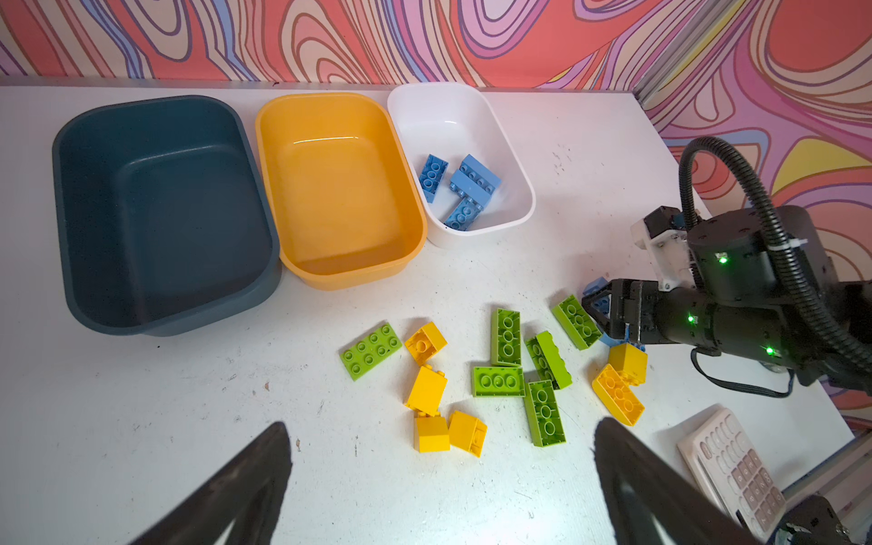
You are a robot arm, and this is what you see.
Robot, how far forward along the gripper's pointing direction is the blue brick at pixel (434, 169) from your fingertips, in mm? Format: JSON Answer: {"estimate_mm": 403}
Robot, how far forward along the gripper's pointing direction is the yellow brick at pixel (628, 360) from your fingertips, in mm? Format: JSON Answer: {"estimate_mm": 236}
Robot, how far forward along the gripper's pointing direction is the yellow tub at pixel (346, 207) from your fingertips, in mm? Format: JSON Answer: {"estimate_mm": 345}
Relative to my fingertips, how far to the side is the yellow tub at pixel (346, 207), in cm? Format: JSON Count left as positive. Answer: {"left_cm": 12.0}
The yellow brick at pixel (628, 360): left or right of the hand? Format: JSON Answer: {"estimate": "right"}
